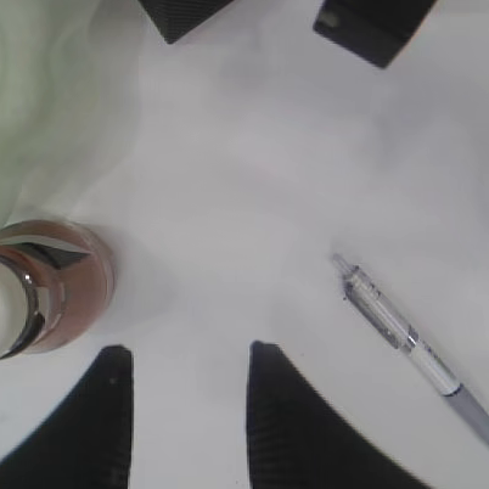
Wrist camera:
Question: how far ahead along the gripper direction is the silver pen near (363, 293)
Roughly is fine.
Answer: 19cm

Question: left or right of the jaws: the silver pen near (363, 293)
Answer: Right

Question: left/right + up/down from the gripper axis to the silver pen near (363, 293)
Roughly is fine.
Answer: Right 10cm; down 8cm

